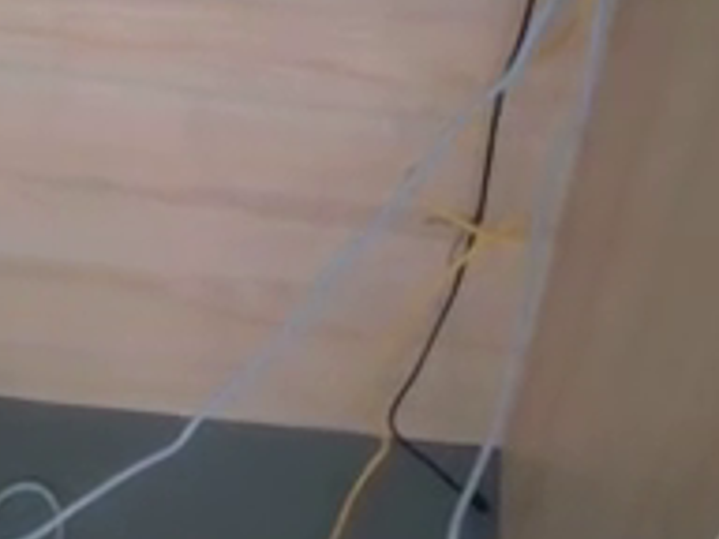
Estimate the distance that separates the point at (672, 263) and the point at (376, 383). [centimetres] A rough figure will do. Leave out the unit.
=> 57
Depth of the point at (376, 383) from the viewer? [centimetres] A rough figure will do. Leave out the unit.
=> 121
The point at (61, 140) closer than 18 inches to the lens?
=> no
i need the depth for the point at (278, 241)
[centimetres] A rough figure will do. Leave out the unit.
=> 110
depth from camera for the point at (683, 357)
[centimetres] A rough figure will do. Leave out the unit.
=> 64
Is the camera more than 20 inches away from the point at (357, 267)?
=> yes
